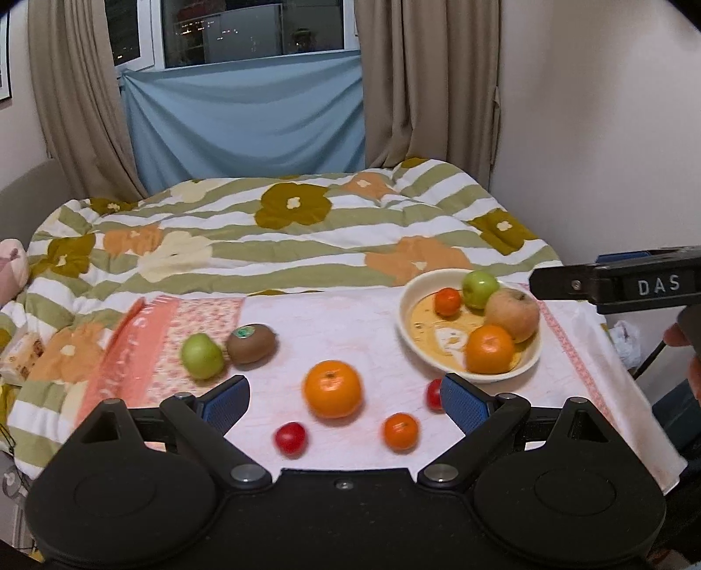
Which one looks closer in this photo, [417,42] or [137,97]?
[417,42]

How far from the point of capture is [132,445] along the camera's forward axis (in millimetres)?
62

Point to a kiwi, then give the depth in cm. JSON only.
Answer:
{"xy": [251, 343], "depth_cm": 36.1}

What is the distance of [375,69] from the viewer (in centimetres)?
104.7

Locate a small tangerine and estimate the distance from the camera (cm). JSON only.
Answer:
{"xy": [447, 302], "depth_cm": 41.0}

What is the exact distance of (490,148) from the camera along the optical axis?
130.9 cm

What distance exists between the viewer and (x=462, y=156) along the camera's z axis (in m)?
1.379

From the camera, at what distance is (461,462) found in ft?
0.214

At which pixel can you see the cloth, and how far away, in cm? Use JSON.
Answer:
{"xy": [332, 320], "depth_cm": 43.2}

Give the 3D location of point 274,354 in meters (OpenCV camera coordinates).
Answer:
(-0.087, 0.060, 0.389)

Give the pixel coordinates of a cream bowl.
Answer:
(408, 316)

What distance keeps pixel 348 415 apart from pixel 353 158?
1.438m

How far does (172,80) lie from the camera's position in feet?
3.526

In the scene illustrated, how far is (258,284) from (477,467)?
30.59 inches

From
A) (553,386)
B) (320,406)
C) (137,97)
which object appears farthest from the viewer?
(137,97)

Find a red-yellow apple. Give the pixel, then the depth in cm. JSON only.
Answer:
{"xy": [513, 314], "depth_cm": 34.7}

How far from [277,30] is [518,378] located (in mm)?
1589

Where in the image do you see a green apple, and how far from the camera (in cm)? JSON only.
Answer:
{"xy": [203, 356], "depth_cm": 33.7}

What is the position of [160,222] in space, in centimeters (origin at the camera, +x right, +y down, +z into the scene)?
(-65.4, -29.2, 99.6)

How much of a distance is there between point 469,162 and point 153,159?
1.554 meters

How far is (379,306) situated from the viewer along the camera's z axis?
451mm

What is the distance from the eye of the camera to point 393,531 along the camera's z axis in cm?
4.6
